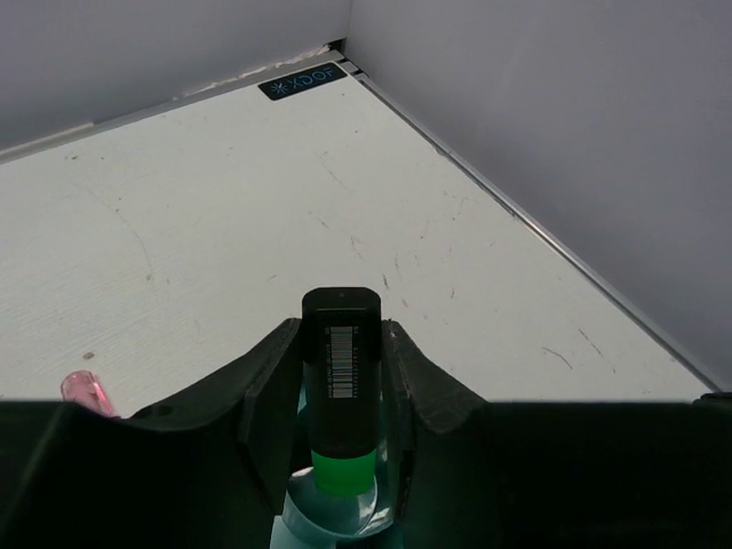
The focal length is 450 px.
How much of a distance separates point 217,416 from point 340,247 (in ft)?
1.114

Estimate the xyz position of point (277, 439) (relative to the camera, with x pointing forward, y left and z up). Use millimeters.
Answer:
(94, 17, -34)

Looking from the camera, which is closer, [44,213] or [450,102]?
[44,213]

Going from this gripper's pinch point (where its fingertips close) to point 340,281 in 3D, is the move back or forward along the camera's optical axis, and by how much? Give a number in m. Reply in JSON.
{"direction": "forward", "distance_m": 0.235}

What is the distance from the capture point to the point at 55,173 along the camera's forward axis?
1.318ft

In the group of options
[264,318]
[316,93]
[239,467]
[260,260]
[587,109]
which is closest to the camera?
[239,467]

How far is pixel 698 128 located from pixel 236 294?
0.390 m

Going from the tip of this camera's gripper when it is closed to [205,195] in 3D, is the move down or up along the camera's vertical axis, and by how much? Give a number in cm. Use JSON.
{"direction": "up", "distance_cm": 9.4}

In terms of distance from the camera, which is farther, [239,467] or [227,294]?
[227,294]

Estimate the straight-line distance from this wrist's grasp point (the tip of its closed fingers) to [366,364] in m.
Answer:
0.015

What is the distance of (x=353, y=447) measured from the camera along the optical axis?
159 millimetres

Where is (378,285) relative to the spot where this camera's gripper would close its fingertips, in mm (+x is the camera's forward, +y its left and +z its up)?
(239, -23, 11)

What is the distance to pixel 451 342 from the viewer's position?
36.8 centimetres

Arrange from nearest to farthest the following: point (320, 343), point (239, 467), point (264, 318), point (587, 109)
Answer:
1. point (239, 467)
2. point (320, 343)
3. point (264, 318)
4. point (587, 109)

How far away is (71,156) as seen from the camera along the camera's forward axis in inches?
16.32

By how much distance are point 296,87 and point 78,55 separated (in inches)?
8.64

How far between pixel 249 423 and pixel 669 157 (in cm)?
43.2

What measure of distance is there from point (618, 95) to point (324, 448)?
393 mm

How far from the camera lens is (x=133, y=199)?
15.71 inches

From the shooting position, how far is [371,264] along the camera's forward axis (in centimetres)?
39.9

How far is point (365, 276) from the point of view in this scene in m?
0.391

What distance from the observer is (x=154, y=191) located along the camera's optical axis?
40.7 cm

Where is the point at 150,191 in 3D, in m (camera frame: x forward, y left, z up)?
(0.406, 0.188, 0.079)

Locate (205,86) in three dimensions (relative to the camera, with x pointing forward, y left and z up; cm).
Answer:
(51.9, 17.7, 22.4)

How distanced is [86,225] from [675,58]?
491 mm

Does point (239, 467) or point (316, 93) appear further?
point (316, 93)

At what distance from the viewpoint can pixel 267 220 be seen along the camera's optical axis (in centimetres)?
40.9
